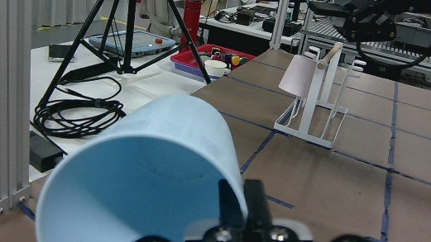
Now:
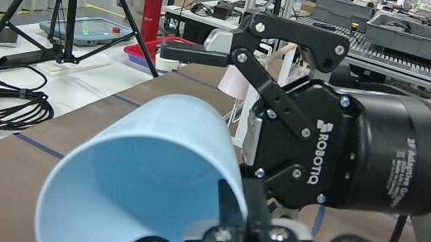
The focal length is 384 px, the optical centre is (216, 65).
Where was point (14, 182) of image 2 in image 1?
hidden
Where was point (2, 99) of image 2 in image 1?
[82, 109]
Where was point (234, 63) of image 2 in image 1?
moved
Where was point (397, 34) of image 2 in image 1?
[417, 30]
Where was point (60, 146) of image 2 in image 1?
hidden
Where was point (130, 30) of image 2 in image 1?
[171, 41]
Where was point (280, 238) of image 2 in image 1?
on the gripper
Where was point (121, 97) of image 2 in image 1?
hidden
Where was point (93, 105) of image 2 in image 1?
hidden
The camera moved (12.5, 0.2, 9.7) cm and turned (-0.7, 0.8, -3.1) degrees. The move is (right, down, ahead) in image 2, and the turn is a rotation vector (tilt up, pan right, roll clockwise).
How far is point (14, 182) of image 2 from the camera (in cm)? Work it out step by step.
Same point in image 1: hidden, so can't triangulate
Depth by eye: about 51.7 cm
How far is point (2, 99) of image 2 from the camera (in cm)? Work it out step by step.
Same point in image 1: (82, 109)
Lens distortion: small
Without the rotation = (82, 109) rotated by (0.7, -0.8, 3.1) degrees = (74, 97)
Parallax in x = 74 - 2 = 72 px
Pixels from centre = 74 - 216 = -142 px
Depth = (focal length * move right - pixels from centre * move ahead) / parallax = (384 * 12.5 - (-142) * 9.7) / 72 = (4800 - (-1377.4)) / 72 = 6177.4 / 72 = 85.8 cm
